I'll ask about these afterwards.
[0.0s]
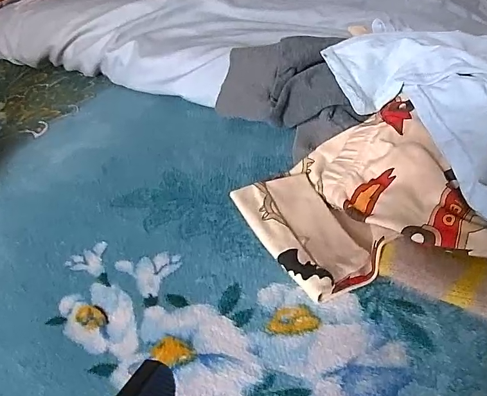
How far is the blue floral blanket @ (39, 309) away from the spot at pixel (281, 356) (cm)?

17

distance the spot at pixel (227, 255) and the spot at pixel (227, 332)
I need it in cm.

6

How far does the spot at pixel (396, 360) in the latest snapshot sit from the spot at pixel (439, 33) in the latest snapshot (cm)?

31

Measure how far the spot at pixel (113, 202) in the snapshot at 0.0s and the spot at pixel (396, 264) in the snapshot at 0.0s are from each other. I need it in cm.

22

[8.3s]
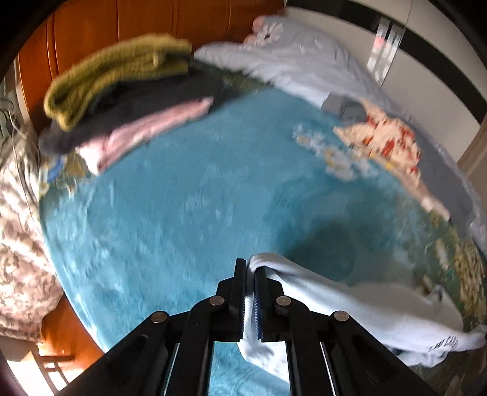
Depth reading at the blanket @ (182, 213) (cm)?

23

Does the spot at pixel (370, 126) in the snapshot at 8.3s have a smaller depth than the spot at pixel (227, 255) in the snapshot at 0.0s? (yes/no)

no

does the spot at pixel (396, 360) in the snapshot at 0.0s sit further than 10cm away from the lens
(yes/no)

yes

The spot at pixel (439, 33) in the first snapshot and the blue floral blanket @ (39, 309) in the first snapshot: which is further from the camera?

spot at pixel (439, 33) in the first snapshot

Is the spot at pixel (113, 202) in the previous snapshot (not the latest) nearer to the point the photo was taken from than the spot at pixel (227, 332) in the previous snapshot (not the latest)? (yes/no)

no

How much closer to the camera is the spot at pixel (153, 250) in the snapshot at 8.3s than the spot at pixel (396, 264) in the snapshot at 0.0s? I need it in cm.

3

